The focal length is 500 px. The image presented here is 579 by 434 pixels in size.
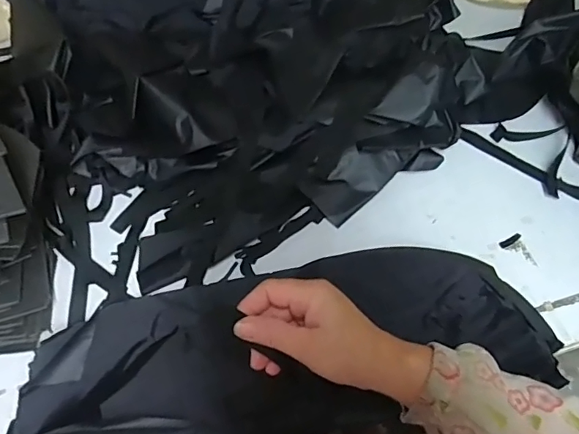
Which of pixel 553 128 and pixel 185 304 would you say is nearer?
pixel 185 304

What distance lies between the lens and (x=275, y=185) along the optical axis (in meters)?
0.672

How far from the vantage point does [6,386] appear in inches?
22.95

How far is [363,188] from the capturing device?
66.7cm

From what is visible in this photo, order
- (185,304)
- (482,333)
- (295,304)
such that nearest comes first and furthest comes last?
(295,304) < (482,333) < (185,304)

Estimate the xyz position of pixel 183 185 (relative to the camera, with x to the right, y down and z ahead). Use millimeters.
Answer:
(-144, -43, 705)

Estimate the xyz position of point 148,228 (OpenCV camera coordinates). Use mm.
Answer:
(-184, 16, 679)

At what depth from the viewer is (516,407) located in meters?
0.339

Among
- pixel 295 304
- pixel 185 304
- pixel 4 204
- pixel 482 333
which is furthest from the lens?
pixel 185 304

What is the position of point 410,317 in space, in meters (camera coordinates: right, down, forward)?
(0.132, 0.110, 0.531)

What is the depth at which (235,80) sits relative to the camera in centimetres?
70.6

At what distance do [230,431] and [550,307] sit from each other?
408 millimetres

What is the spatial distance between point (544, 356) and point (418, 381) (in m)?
0.236

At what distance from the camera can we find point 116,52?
0.696 m

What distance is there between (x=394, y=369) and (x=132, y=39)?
60.9 cm

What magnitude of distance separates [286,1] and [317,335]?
0.561 meters

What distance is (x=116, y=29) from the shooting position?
72.0 centimetres

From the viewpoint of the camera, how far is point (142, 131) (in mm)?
668

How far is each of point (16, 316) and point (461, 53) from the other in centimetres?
68.5

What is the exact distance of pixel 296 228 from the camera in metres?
0.667

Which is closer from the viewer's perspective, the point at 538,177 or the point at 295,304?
the point at 295,304

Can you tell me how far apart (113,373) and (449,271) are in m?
0.400
